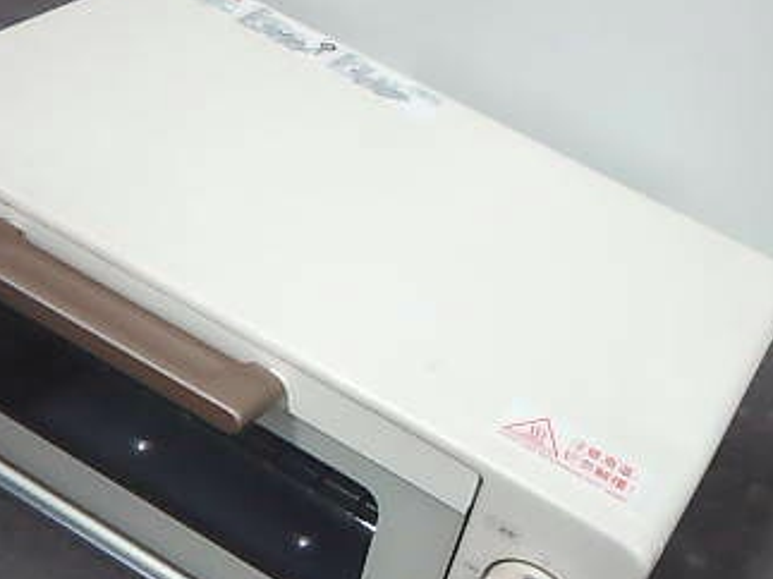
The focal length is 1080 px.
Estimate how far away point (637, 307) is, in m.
0.449
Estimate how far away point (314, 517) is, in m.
0.433
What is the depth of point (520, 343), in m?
0.413
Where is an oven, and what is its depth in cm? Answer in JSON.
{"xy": [379, 190], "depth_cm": 46.2}
